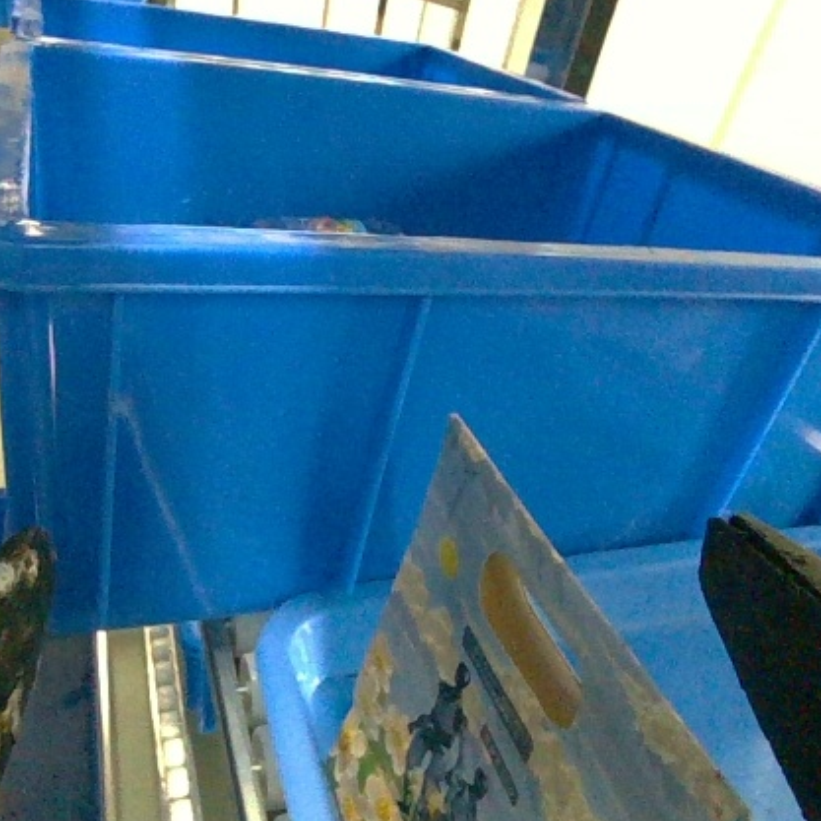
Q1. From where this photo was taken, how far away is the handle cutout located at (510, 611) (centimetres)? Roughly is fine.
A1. 19cm

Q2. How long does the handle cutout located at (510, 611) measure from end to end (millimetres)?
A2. 42mm

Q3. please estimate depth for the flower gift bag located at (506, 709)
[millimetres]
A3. 188mm

